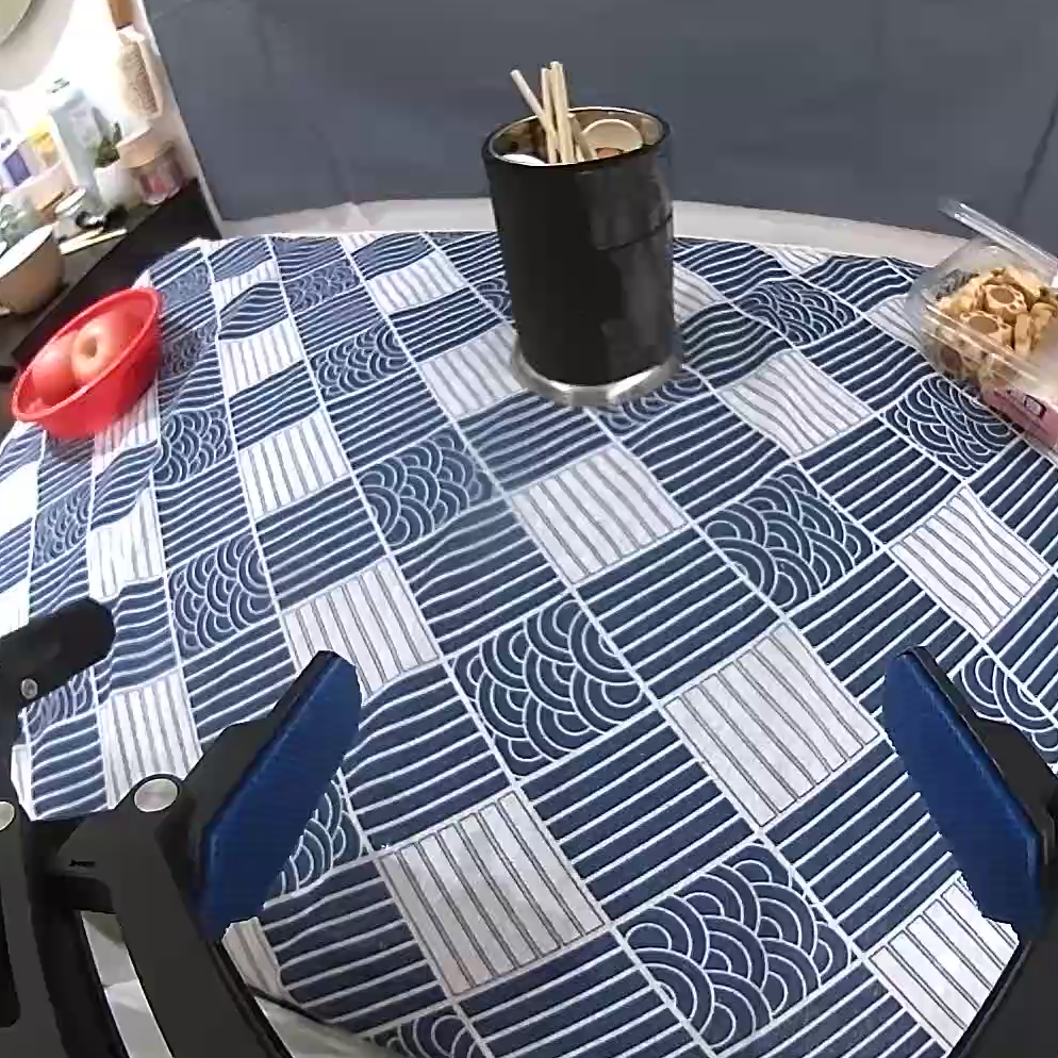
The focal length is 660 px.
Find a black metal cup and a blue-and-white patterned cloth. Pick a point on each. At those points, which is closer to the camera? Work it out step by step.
Black metal cup: at (588, 234), depth ≈ 33.0 cm
Blue-and-white patterned cloth: at (623, 854), depth ≈ 24.2 cm
Comparison: 24.2 < 33.0
Closer to the camera: blue-and-white patterned cloth
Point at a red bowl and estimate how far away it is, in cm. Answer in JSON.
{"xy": [84, 412], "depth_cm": 41.6}
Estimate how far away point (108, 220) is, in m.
0.63
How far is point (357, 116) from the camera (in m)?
0.57
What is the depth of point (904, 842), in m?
0.23
